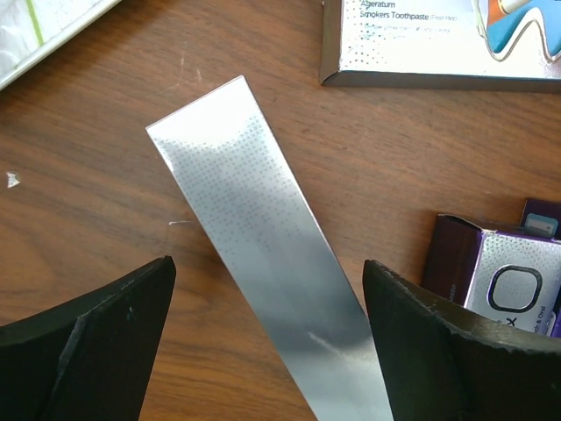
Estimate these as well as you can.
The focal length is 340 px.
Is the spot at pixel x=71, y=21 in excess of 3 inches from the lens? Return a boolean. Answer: true
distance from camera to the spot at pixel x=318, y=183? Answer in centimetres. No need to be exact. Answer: 19 centimetres
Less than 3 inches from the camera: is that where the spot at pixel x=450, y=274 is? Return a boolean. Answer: false
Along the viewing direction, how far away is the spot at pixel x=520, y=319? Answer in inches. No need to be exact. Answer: 7 inches
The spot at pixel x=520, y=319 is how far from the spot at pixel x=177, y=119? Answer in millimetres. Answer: 181 millimetres
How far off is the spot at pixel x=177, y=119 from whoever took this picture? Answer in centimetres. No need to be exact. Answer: 12 centimetres
